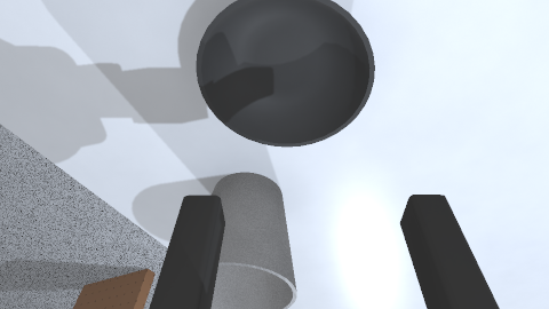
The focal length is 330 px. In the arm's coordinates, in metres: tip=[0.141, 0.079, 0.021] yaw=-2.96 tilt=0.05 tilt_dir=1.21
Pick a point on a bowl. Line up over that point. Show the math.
Bowl: pixel (285, 68)
Spot straight below the gripper: (306, 57)
Error right in the image ≈ -0.014 m
Error up in the image ≈ -0.008 m
Image right, in the arm's axes = (cos(yaw), sin(yaw)) = (cos(-2.96), sin(-2.96)) = (-0.984, -0.181)
Image up, in the arm's axes = (-sin(yaw), cos(yaw)) = (0.181, -0.984)
Move = error right · image right + error up · image up = -0.014 · (-0.984, -0.181) + (-0.008) · (0.181, -0.984) = (0.012, 0.010) m
New position = tip + move = (0.141, 0.079) + (0.012, 0.010) = (0.153, 0.089) m
Length of the move = √(0.012² + 0.010²) = 0.016 m
Lined up before the move (within 0.02 m)? 0.016 < 0.02, so yes
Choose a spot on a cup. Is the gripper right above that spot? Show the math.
Cup: pixel (253, 247)
Spot straight below the gripper: (306, 57)
Error right in the image ≈ -0.034 m
Error up in the image ≈ -0.102 m
Image right, in the arm's axes = (cos(yaw), sin(yaw)) = (cos(-2.96), sin(-2.96)) = (-0.984, -0.181)
Image up, in the arm's axes = (-sin(yaw), cos(yaw)) = (0.181, -0.984)
Move = error right · image right + error up · image up = -0.034 · (-0.984, -0.181) + (-0.102) · (0.181, -0.984) = (0.015, 0.107) m
New position = tip + move = (0.141, 0.079) + (0.015, 0.107) = (0.156, 0.186) m
Length of the move = √(0.015² + 0.107²) = 0.108 m
Lined up (within 0.02 m)? 0.108 ≥ 0.02, so no
